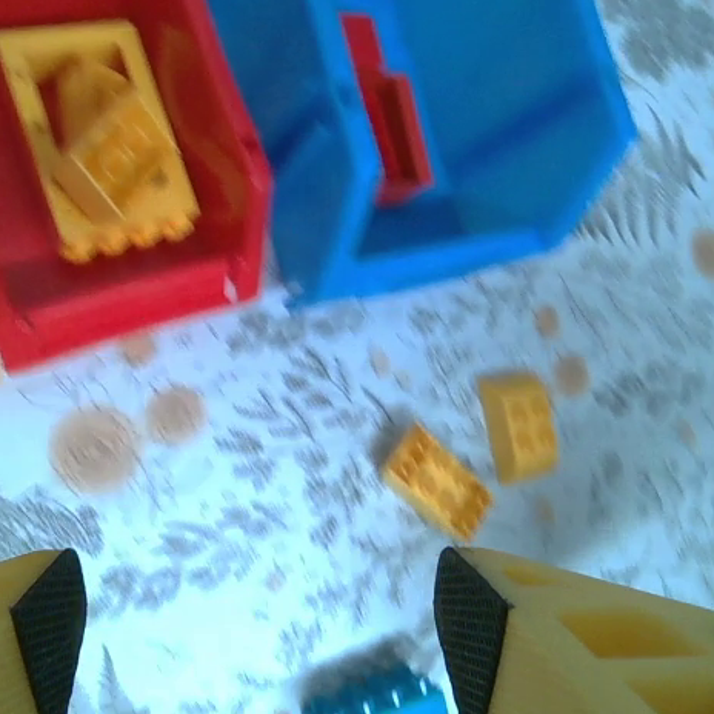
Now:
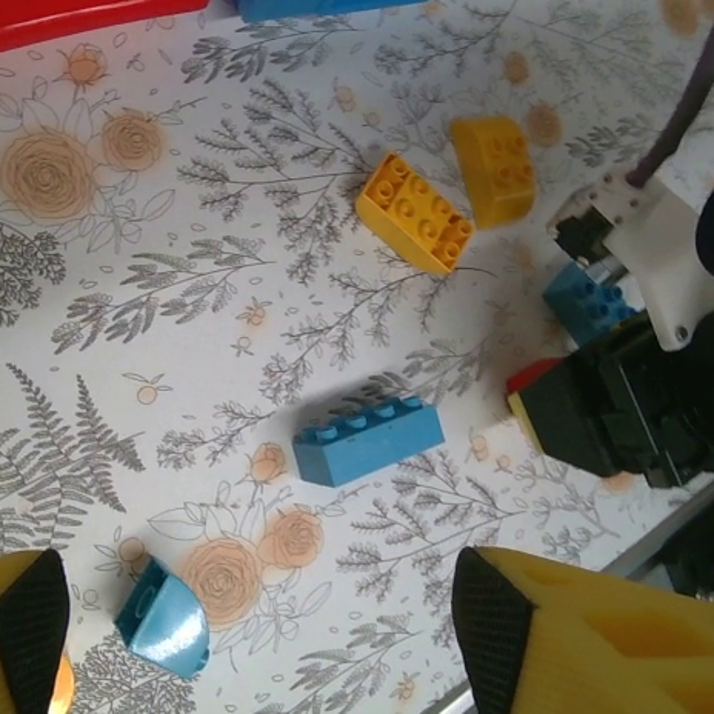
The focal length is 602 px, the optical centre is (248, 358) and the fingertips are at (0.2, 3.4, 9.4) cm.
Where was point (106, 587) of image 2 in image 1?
out of view
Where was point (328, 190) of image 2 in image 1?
[355, 452]
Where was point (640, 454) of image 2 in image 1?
out of view
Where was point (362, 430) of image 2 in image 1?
out of view
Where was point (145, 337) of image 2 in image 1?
[170, 606]
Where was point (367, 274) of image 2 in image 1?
[386, 535]
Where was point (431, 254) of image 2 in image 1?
[450, 525]
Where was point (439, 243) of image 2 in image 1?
[457, 515]
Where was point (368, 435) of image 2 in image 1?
out of view
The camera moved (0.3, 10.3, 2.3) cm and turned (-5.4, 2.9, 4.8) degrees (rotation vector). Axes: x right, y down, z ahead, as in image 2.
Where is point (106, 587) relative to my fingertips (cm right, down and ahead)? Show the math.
In image 1: out of view, so can't triangulate
Depth by eye: about 25.2 cm
Right of the camera = (x - centre x) * depth / focal length = (106 - 248) * 25.2 / 602 = -5.9 cm
Down from the camera = (y - centre y) * depth / focal length = (587 - 358) * 25.2 / 602 = 9.6 cm
From the fingertips = (right, down, depth) - fingertips = (-5.9, 9.6, 25.2) - (0.2, 3.4, 9.4) = (-6.1, 6.2, 15.8) cm
Would the fingertips close on that exact spot? no
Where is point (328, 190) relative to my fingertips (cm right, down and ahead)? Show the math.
In image 1: (355, 452)
Lens distortion: small
Without the rotation = (355, 452) rotated by (5.4, -2.9, -4.8) degrees = (328, 386)
Parallax in y = 386 - 190 = 196 px
Pixels from centre = 386 - 358 = 28 px
Depth = (focal length * move down - pixels from centre * move ahead) / parallax = (602 * 10.3 - 28 * 2.3) / 196 = (6200.6 - 64.4) / 196 = 6136.2 / 196 = 31.3 cm
Right of the camera = (x - centre x) * depth / focal length = (328 - 248) * 31.3 / 602 = 4.2 cm
Down from the camera = (y - centre y) * depth / focal length = (190 - 358) * 31.3 / 602 = -8.7 cm
From the fingertips = (right, down, depth) - fingertips = (4.2, -8.7, 31.3) - (0.2, 3.4, 9.4) = (4.0, -12.1, 21.9) cm
Would the fingertips close on that exact spot? no
